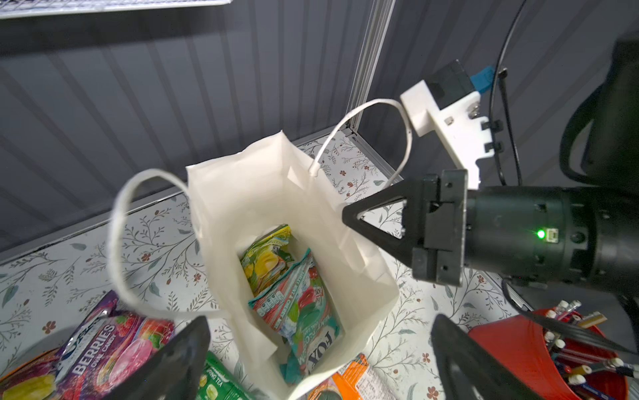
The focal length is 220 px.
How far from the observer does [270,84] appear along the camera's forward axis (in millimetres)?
508

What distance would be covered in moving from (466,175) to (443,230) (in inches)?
1.28

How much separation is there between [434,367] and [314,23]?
2.161 feet

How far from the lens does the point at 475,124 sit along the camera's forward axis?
16.7 cm

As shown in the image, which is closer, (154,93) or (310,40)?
(154,93)

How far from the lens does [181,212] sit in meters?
0.485

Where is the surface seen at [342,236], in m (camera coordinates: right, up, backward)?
(0.025, -0.036, -0.241)

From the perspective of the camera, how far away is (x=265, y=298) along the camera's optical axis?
12.18 inches

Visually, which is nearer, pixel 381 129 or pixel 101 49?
pixel 101 49

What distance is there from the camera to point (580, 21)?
309mm

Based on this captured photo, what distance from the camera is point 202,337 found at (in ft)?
0.292

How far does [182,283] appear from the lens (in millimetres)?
409

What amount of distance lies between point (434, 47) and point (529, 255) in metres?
0.491

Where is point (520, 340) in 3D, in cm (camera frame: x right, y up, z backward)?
(28.5, -18.5, -31.6)

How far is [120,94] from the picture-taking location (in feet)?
1.194

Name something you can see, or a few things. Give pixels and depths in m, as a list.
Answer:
- teal packet (305, 311): 0.328 m
- yellow-green packet (266, 259): 0.393 m
- purple packet (103, 343): 0.295 m

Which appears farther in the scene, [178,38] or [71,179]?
[71,179]

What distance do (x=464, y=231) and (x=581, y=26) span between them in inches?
16.20
